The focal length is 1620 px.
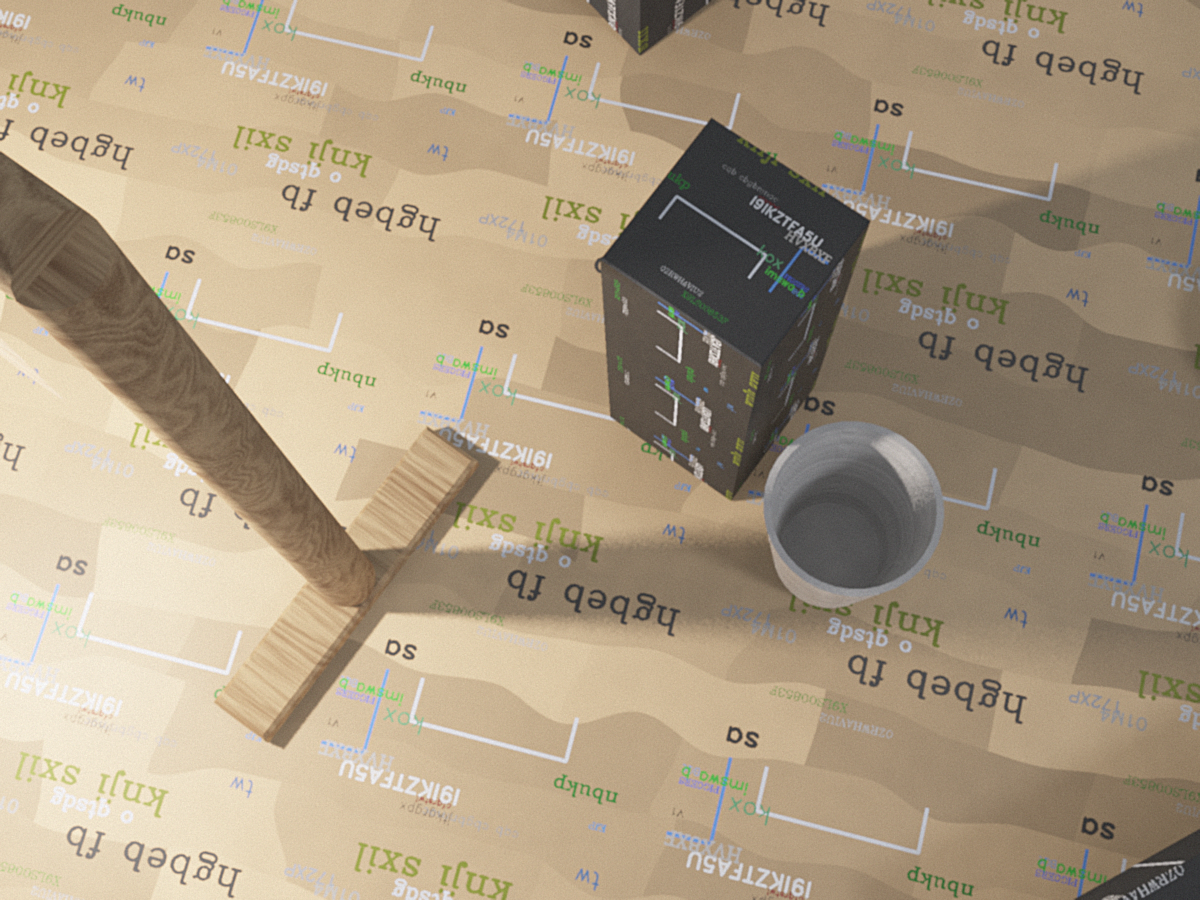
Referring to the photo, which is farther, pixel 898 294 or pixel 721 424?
pixel 898 294

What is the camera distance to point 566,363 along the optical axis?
78.4 centimetres

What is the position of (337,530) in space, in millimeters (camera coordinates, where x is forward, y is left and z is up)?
(652, 106, -32)

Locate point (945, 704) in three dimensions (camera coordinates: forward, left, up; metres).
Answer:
(0.736, -0.157, -0.115)

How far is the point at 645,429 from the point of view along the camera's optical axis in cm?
75.1

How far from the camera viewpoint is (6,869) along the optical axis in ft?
2.383

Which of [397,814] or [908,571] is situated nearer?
[908,571]

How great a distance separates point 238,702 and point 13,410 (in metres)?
0.187

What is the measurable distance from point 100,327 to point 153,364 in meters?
0.034

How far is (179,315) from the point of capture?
795 millimetres

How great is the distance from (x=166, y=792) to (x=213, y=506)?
0.134 m

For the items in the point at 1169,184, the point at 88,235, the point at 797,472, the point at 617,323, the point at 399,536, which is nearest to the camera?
the point at 88,235

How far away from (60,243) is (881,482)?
0.428m

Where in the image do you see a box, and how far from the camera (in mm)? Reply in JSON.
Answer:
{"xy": [724, 305], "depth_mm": 578}

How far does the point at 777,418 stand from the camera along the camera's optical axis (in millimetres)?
718

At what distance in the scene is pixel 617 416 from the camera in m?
0.765

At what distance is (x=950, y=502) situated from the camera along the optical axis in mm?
761

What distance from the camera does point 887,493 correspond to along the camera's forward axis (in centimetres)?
71.9
